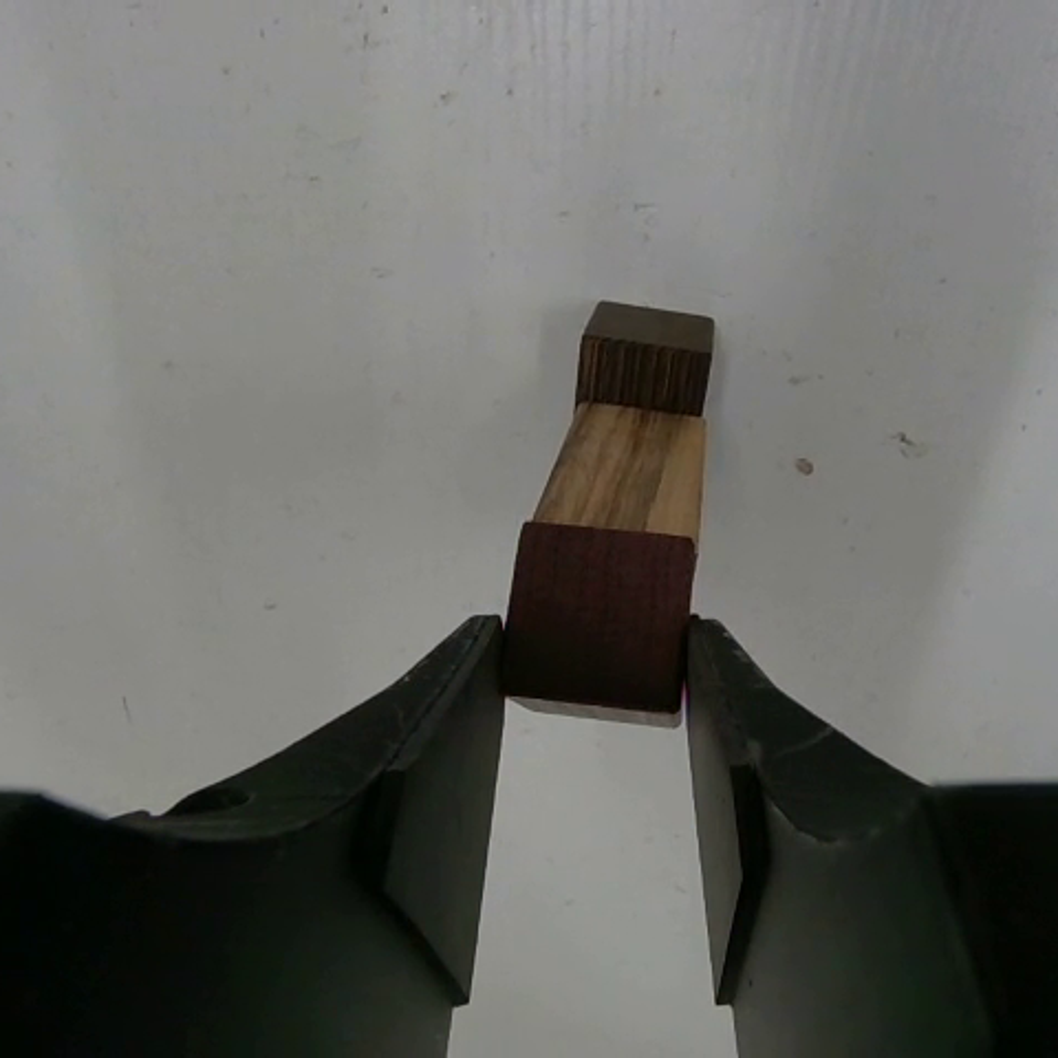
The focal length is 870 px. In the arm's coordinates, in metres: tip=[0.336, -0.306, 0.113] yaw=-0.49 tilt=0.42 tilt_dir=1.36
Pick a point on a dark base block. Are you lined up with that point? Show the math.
Dark base block: at (646, 360)
Where the gripper would land: (592, 635)
Error right in the image ~ 0.002 m
Error up in the image ~ 0.030 m
Image right, in the arm's axes = (cos(yaw), sin(yaw)) = (cos(-0.49), sin(-0.49)) = (0.882, -0.471)
Image up, in the arm's axes = (-sin(yaw), cos(yaw)) = (0.471, 0.882)
Move = error right * image right + error up * image up = 0.002 * (0.882, -0.471) + 0.030 * (0.471, 0.882) = (0.016, 0.026) m
New position = tip + move = (0.336, -0.306) + (0.016, 0.026) = (0.352, -0.280) m
Length of the move = sqrt(0.016**2 + 0.026**2) = 0.031 m
Lined up (within 0.02 m)? 0.031 >= 0.02, so no
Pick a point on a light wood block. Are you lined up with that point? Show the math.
Light wood block: at (624, 468)
Where the gripper would land: (592, 635)
Error right in the image ~ 0.001 m
Error up in the image ~ 0.017 m
Image right, in the arm's axes = (cos(yaw), sin(yaw)) = (cos(-0.49), sin(-0.49)) = (0.882, -0.471)
Image up, in the arm's axes = (-sin(yaw), cos(yaw)) = (0.471, 0.882)
Move = error right * image right + error up * image up = 0.001 * (0.882, -0.471) + 0.017 * (0.471, 0.882) = (0.009, 0.015) m
New position = tip + move = (0.336, -0.306) + (0.009, 0.015) = (0.345, -0.291) m
Length of the move = sqrt(0.009**2 + 0.015**2) = 0.017 m
Lined up (within 0.02 m)? 0.017 < 0.02, so yes
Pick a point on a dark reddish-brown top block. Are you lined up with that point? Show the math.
Dark reddish-brown top block: at (602, 607)
Where the gripper would land: (592, 635)
Error right in the image ~ 0.002 m
Error up in the image ~ 0.007 m
Image right, in the arm's axes = (cos(yaw), sin(yaw)) = (cos(-0.49), sin(-0.49)) = (0.882, -0.471)
Image up, in the arm's axes = (-sin(yaw), cos(yaw)) = (0.471, 0.882)
Move = error right * image right + error up * image up = 0.002 * (0.882, -0.471) + 0.007 * (0.471, 0.882) = (0.005, 0.005) m
New position = tip + move = (0.336, -0.306) + (0.005, 0.005) = (0.341, -0.301) m
Length of the move = sqrt(0.005**2 + 0.005**2) = 0.007 m
Lined up (within 0.02 m)? 0.007 < 0.02, so yes
